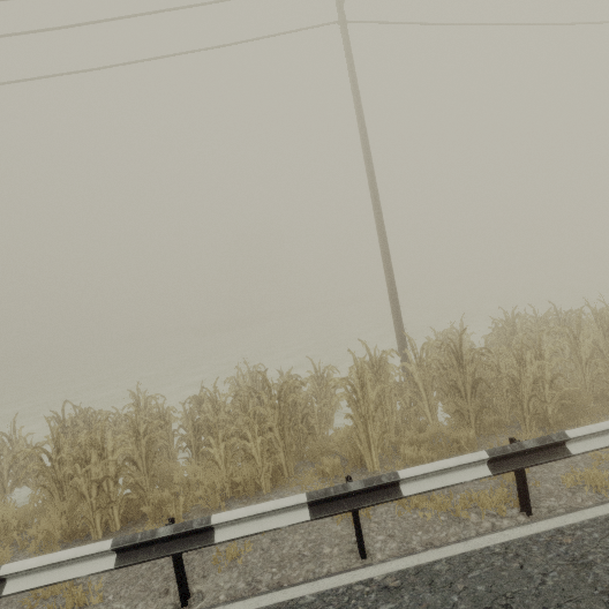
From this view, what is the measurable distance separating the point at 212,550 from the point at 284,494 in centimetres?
139

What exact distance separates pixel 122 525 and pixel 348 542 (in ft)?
12.2

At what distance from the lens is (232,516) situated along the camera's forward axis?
3.81 metres

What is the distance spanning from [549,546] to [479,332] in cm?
1649

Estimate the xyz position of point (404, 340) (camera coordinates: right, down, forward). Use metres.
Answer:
(2.88, 1.06, 10.45)

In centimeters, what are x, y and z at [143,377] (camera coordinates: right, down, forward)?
(-1163, 537, 2731)

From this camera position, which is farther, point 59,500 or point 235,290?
point 235,290

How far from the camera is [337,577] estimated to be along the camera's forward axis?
12.4 ft

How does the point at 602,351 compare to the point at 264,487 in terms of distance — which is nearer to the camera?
the point at 264,487

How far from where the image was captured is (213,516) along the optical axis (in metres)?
3.84

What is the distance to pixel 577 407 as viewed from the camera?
6147mm

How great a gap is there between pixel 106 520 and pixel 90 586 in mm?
1510

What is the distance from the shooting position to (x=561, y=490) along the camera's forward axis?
464cm

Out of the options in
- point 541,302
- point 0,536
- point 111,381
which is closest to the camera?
point 0,536

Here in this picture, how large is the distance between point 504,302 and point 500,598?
3225cm

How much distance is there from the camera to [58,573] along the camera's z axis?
147 inches

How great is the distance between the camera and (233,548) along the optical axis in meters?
4.68

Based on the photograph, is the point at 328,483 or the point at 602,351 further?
the point at 602,351

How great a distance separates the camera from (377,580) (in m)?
3.62

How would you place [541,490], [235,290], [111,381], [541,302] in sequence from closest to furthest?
[541,490] < [541,302] < [111,381] < [235,290]

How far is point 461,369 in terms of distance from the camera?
6.56 meters

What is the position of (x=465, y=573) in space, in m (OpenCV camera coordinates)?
(1.55, 2.59, 3.46)
